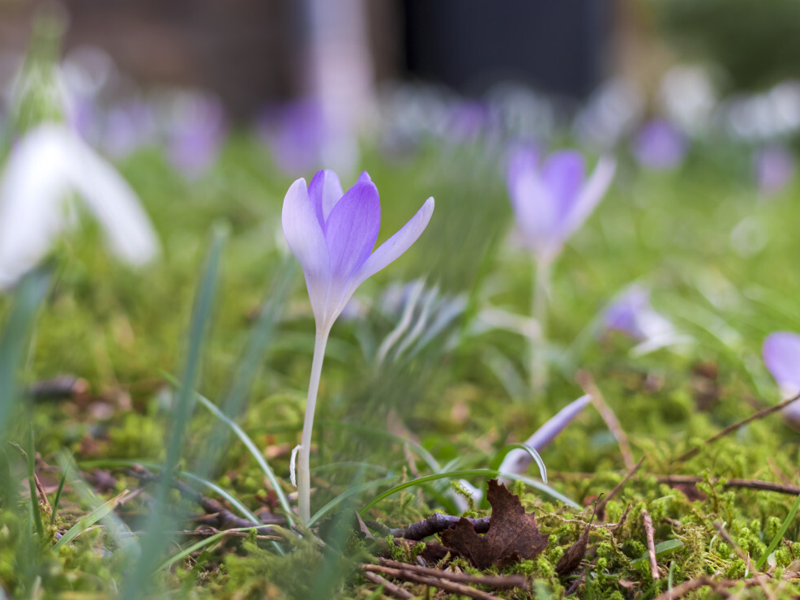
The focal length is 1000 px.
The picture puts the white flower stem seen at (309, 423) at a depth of 23.4cm.
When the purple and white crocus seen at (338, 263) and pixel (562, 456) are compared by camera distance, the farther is pixel (562, 456).
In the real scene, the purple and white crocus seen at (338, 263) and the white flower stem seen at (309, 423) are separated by 3.8cm, point to point.
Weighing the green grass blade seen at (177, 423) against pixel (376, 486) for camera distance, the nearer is the green grass blade seen at (177, 423).
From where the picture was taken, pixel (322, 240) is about 22.6cm away.
